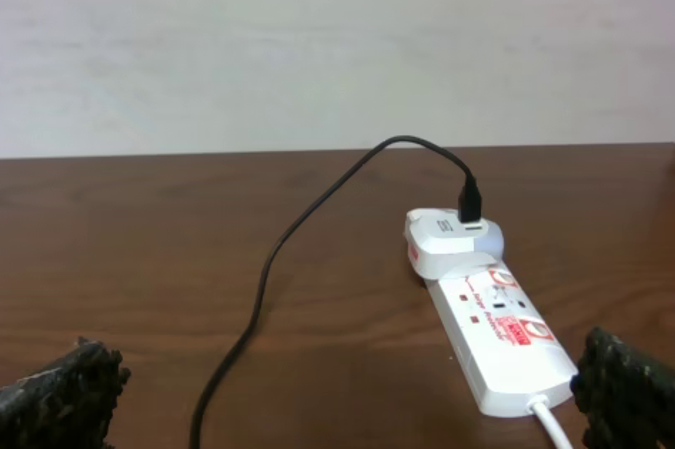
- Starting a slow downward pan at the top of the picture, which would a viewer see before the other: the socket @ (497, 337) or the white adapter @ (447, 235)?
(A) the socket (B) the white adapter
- B
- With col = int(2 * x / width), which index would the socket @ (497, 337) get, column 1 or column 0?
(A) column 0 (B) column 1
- B
